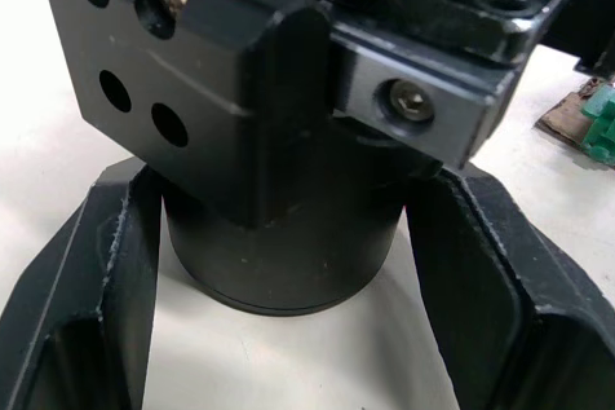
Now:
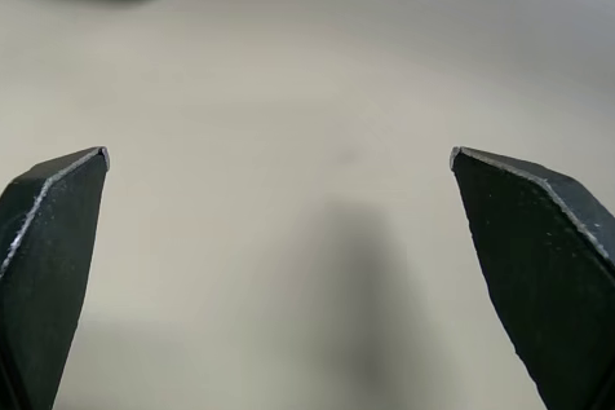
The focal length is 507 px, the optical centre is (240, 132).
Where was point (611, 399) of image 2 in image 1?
on the gripper
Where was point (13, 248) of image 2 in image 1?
on the gripper
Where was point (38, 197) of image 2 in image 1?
on the gripper
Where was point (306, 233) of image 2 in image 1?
out of view
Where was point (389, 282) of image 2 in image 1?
out of view
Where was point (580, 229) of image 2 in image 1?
on the gripper
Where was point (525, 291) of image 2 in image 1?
on the gripper
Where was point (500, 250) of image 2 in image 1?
on the gripper
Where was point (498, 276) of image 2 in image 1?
on the gripper
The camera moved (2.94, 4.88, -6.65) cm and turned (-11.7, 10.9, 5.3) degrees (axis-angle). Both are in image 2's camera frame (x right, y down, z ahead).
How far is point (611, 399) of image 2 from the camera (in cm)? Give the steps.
Same point in image 1: it moves with the camera, so can't triangulate
Estimated depth ~ 6.0 cm
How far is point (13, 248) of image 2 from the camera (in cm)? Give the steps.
Same point in image 1: it moves with the camera, so can't triangulate
Estimated depth ~ 6.3 cm
